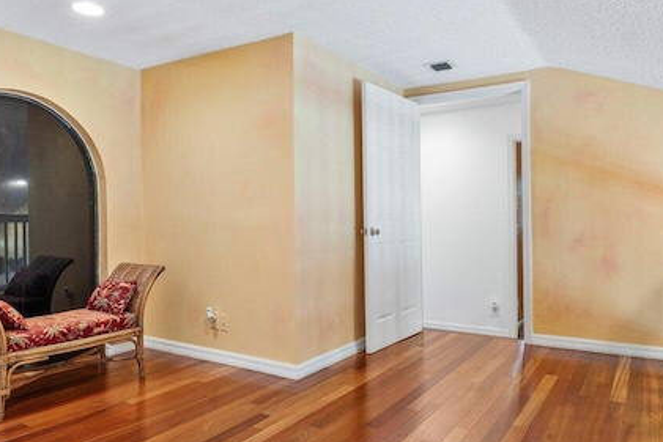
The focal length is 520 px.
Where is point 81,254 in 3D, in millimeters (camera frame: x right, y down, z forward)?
(-2008, 270, 4152)

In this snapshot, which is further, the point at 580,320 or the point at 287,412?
the point at 580,320

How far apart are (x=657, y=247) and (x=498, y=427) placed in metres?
2.22

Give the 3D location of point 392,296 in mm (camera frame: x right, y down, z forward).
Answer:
(521, 645, 4362)

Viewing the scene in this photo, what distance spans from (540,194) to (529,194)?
3.4 inches

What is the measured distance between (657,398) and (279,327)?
237cm

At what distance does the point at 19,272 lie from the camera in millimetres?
3803

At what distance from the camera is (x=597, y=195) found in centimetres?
408

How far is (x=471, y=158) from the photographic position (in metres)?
5.10

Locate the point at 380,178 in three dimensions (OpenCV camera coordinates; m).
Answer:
(0.40, -0.34, 4.23)

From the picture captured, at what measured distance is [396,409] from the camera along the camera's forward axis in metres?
2.84

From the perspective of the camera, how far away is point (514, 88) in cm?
439

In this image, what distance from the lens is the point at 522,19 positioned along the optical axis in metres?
3.23

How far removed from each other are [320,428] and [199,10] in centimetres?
252

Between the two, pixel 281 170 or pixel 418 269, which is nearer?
pixel 281 170

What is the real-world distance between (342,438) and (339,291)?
1622mm

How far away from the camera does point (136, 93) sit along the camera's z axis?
14.6ft

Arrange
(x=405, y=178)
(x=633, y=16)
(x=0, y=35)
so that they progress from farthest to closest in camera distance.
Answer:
(x=405, y=178)
(x=0, y=35)
(x=633, y=16)

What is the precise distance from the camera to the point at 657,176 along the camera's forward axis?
389 centimetres

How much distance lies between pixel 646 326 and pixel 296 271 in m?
2.70

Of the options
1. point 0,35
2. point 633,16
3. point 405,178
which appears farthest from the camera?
point 405,178

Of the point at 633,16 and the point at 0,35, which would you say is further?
the point at 0,35

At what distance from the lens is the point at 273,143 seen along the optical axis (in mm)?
3639
